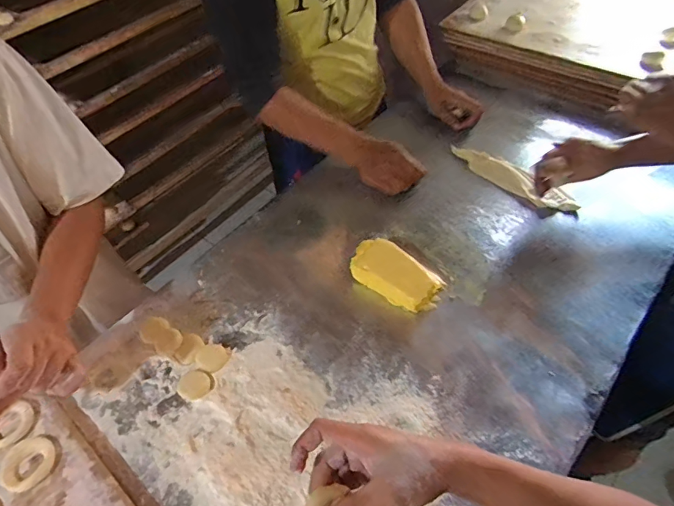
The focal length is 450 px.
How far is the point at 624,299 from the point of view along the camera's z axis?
683 millimetres

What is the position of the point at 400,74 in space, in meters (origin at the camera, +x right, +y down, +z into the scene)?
(0.151, -0.423, 1.057)

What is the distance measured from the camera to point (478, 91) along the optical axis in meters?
1.050

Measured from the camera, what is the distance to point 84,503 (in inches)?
21.65

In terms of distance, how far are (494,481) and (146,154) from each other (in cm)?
163.5

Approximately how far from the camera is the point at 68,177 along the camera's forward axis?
2.174 feet

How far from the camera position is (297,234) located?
84.1 cm

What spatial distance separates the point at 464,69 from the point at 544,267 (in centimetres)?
59.9

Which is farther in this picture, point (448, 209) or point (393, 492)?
point (448, 209)

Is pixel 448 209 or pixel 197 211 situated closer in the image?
pixel 448 209

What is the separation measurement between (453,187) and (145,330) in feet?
1.968

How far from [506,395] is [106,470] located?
0.535 meters

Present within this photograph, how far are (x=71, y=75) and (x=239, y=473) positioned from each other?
121.2 cm

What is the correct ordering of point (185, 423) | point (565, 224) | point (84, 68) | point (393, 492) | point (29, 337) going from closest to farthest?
point (393, 492)
point (29, 337)
point (185, 423)
point (565, 224)
point (84, 68)

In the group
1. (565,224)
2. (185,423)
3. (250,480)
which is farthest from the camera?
(565,224)

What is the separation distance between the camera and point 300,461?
38.7 centimetres

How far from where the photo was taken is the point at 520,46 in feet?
3.429

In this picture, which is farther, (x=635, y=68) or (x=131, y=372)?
(x=635, y=68)

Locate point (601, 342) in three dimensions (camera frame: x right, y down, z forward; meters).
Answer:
(0.379, 0.128, 0.640)

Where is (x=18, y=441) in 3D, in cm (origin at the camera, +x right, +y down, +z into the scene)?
(-42.5, 25.2, 60.2)

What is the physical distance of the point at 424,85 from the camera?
101.5 cm

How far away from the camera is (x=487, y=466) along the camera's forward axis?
39.0 cm

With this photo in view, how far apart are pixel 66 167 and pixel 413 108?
0.687m
